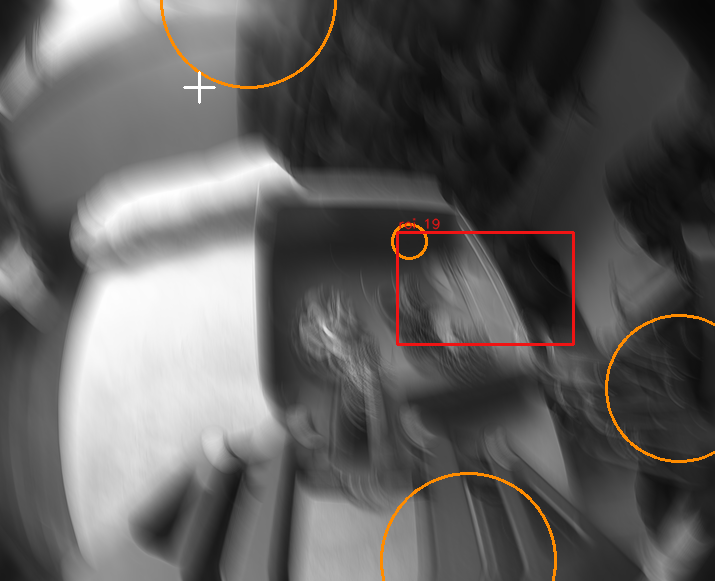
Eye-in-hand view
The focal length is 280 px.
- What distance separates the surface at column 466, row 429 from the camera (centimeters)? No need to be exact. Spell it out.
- twenty-four centimetres
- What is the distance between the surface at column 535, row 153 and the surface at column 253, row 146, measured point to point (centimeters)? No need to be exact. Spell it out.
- one hundred twelve centimetres
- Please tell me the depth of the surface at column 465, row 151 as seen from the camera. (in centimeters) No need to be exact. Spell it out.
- eighty-eight centimetres
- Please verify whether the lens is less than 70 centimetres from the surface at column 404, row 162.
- no
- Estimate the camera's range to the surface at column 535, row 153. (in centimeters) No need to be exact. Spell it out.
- eighty-five centimetres
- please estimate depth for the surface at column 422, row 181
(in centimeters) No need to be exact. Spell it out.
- one hundred eight centimetres
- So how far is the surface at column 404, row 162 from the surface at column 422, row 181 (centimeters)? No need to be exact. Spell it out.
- fourteen centimetres
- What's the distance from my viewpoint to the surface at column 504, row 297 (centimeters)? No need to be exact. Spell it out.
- twenty-seven centimetres
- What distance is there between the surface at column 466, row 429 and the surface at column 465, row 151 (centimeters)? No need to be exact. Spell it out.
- one hundred one centimetres
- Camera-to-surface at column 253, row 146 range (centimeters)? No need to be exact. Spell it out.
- seventy-eight centimetres
